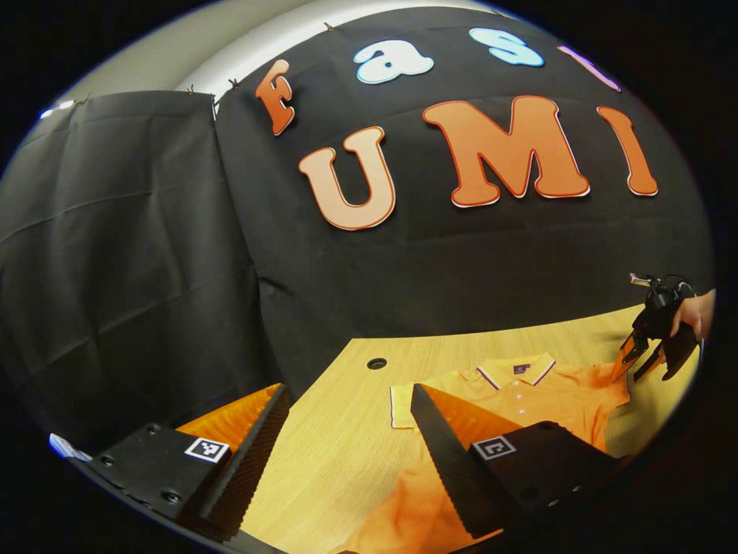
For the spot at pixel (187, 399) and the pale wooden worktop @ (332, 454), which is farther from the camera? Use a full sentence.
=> Looking at the spot at pixel (187, 399) and the pale wooden worktop @ (332, 454), the one further back is the spot at pixel (187, 399).
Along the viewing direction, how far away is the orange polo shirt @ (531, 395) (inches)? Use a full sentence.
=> The orange polo shirt @ (531, 395) lies at roughly 14.6 in from the camera.
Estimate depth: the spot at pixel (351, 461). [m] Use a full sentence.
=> The distance between the lens and the spot at pixel (351, 461) is 0.329 m.
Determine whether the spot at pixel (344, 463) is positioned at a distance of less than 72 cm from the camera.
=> Yep
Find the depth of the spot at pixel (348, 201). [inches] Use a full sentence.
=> The spot at pixel (348, 201) is at a depth of 27.0 in.
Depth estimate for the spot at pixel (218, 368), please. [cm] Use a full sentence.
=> Relative to the camera, the spot at pixel (218, 368) sits at a depth of 70.6 cm.
